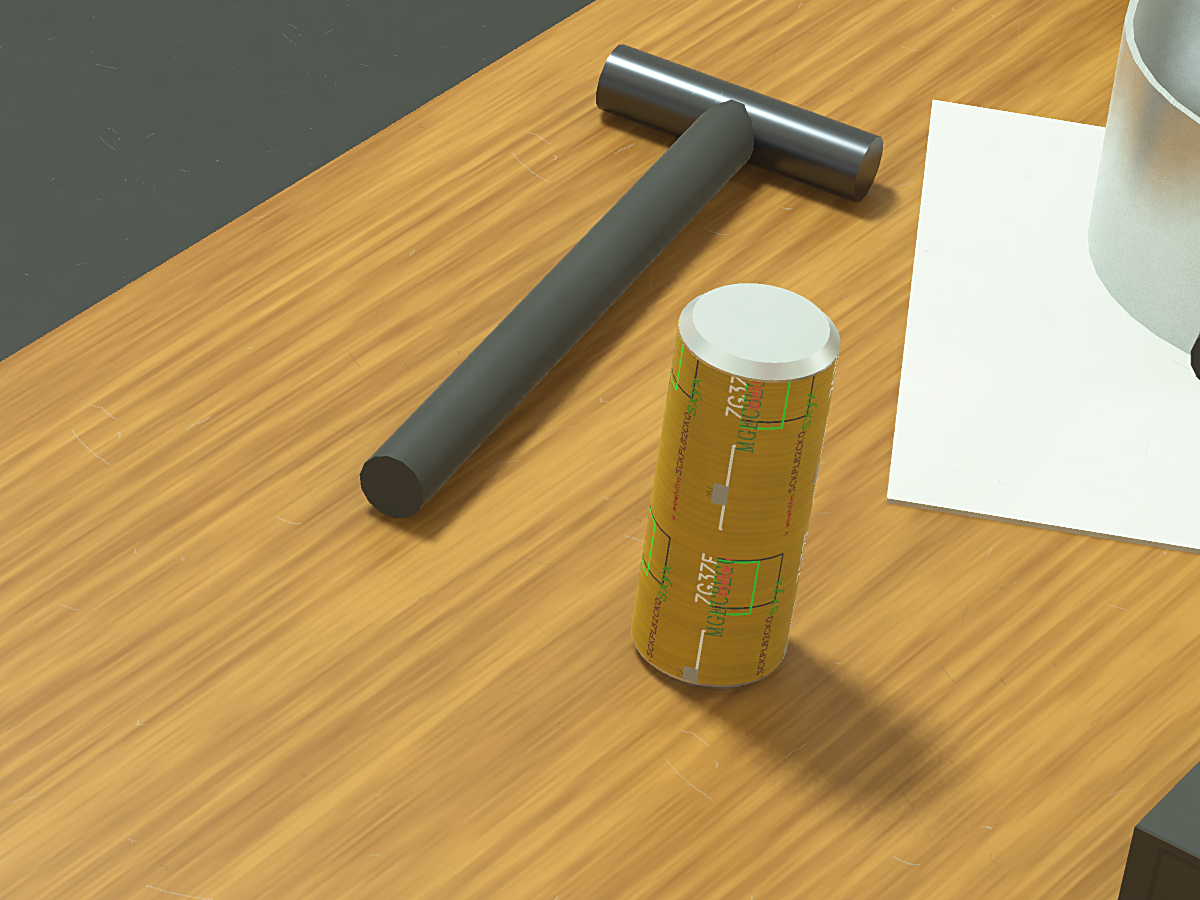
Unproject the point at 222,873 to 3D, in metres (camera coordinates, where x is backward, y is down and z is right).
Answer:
(-1.674, 0.133, -0.119)

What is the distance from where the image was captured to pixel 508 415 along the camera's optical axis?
6.170ft

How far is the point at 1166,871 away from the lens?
1689 millimetres

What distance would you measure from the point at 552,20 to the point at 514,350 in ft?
5.753

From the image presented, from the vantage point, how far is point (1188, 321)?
196.7 cm

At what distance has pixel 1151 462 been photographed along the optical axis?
1915mm

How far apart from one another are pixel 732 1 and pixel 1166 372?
28.5 cm

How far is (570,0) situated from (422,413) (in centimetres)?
182.0

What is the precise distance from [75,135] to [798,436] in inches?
69.63

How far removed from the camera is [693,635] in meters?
1.764

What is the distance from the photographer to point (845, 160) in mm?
2020

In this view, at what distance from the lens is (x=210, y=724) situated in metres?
1.734

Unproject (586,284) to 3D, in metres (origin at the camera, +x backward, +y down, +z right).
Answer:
(-1.925, -0.060, -0.005)

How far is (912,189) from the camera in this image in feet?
6.719

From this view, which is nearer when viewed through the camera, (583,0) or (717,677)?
(717,677)

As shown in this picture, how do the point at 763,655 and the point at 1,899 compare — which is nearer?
the point at 1,899

